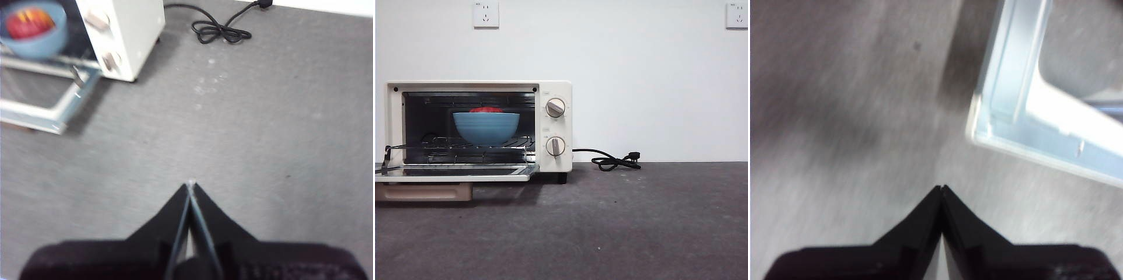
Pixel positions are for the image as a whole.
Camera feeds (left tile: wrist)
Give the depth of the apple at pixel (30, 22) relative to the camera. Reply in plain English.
Looks like 437 mm.
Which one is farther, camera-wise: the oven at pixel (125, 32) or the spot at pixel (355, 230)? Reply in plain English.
It would be the oven at pixel (125, 32).
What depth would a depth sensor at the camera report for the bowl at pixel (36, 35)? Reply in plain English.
About 439 mm from the camera.
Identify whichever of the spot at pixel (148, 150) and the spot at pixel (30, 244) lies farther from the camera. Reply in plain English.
The farther one is the spot at pixel (148, 150).
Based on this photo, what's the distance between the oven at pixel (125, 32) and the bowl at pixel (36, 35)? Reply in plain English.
Close to 147 mm.
